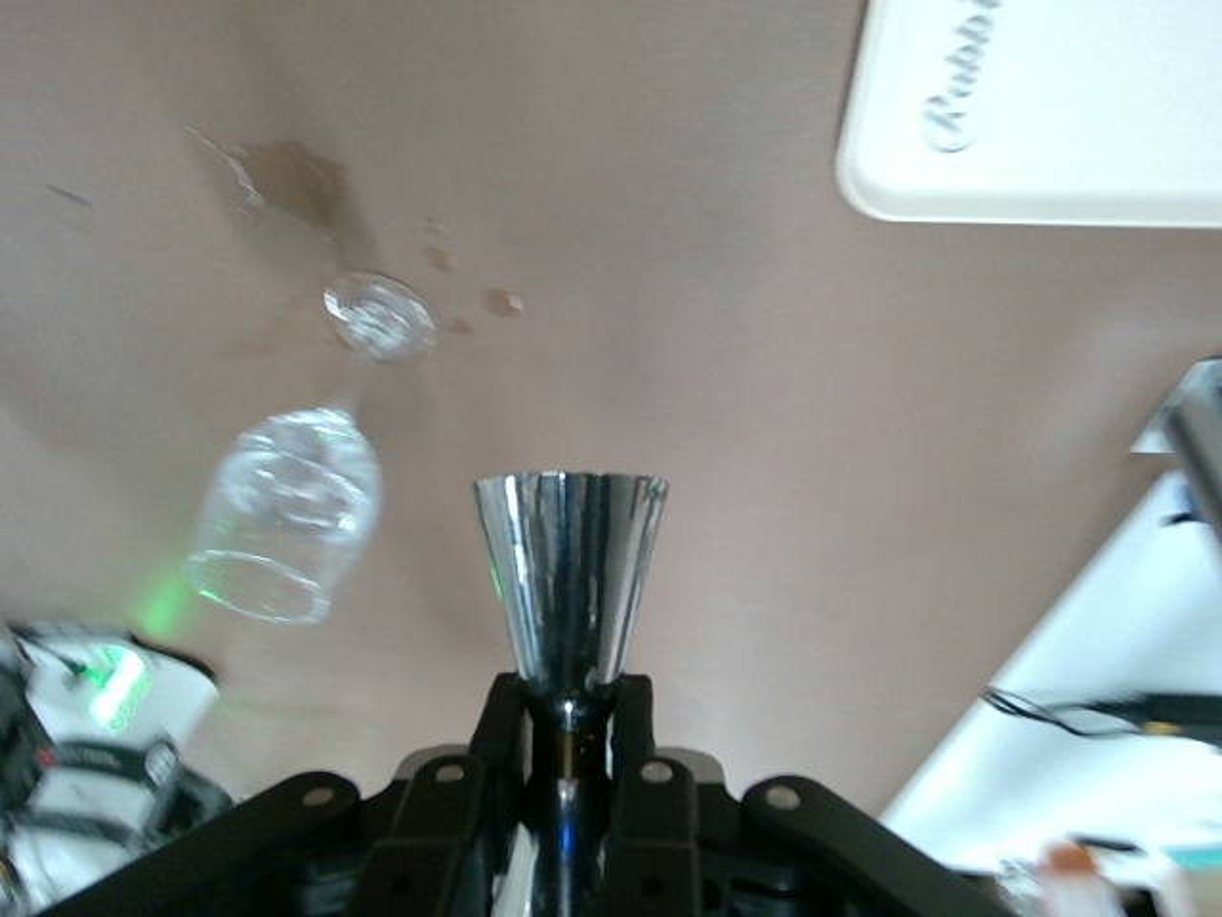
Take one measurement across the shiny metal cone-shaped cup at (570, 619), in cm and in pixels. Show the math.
Real size: about 4.8 cm
Endpoints: (570, 472), (570, 730)
Apparent size = 730 - 472 = 258 px
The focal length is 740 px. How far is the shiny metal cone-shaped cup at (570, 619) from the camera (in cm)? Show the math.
Distance = focal length * real size / apparent size = 740 * 4.8 / 258 = 13.8 cm
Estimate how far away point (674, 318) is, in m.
0.441
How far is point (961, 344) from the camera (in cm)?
43.5
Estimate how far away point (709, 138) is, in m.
0.355
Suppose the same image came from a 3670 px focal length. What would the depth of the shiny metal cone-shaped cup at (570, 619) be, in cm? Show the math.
Distance = focal length * real size / apparent size = 3670 * 4.8 / 258 = 68.3 cm
